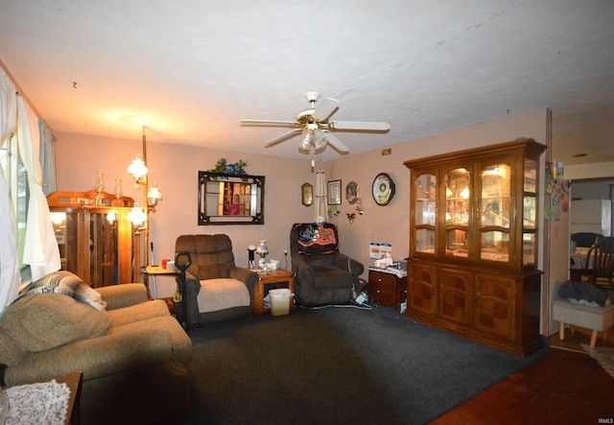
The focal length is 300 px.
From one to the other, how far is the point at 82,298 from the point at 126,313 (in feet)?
1.57

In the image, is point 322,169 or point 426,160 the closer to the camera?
point 426,160

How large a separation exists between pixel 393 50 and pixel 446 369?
2.59m

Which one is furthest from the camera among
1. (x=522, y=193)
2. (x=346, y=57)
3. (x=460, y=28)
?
(x=522, y=193)

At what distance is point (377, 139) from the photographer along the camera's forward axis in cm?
429

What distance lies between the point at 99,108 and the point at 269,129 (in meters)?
1.79

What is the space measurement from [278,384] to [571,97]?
3.55m

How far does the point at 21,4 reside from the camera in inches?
59.8

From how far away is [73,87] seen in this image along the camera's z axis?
2.57m

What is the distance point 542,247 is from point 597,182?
236 inches

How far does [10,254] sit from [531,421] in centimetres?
350

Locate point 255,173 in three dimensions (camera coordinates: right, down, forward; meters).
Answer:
(-0.90, -0.69, 5.29)

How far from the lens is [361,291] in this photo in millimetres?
4609

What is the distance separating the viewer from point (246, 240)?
5.22 metres

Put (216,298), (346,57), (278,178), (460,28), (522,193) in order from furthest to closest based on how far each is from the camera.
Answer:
(278,178) > (216,298) > (522,193) > (346,57) > (460,28)

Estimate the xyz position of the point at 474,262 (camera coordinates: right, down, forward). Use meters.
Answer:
(1.81, 0.54, 3.25)

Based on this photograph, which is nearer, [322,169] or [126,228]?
[126,228]

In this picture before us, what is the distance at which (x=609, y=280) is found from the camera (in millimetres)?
4078

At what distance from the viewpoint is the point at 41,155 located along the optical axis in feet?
10.7

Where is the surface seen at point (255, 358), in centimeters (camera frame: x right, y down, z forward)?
(-47, 135, 278)

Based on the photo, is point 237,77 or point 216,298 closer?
point 237,77

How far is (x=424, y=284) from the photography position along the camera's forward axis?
370cm

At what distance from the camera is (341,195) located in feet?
18.6
